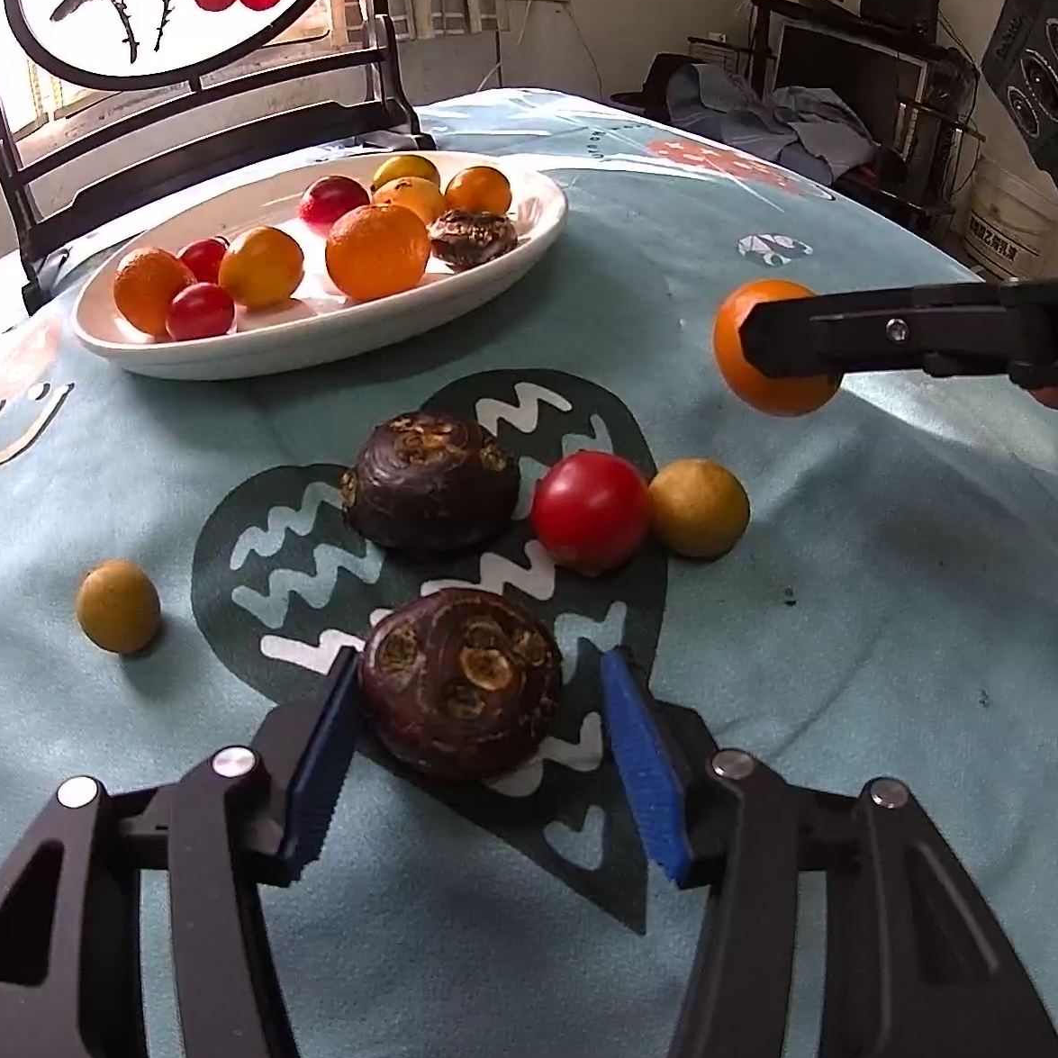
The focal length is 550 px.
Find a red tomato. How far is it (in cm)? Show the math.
Pixel: (589, 507)
Edge pixels: (545, 548), (641, 475)
Size in pixels = √((641 − 545)² + (548 − 475)²) = 121 px
Real size ≈ 3.0 cm
Distance = focal length × real size ÷ size in pixels = 550 × 3.0 ÷ 121 = 13.6 cm
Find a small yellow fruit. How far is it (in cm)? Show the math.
Pixel: (699, 502)
Edge pixels: (695, 459), (705, 558)
Size in pixels = √((705 − 695)² + (558 − 459)²) = 100 px
Real size ≈ 2.6 cm
Distance = focal length × real size ÷ size in pixels = 550 × 2.6 ÷ 100 = 14.3 cm
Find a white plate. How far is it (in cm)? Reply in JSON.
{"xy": [324, 328], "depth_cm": 16.2}
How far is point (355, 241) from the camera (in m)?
0.200
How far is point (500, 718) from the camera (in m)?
0.102
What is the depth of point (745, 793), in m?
0.066
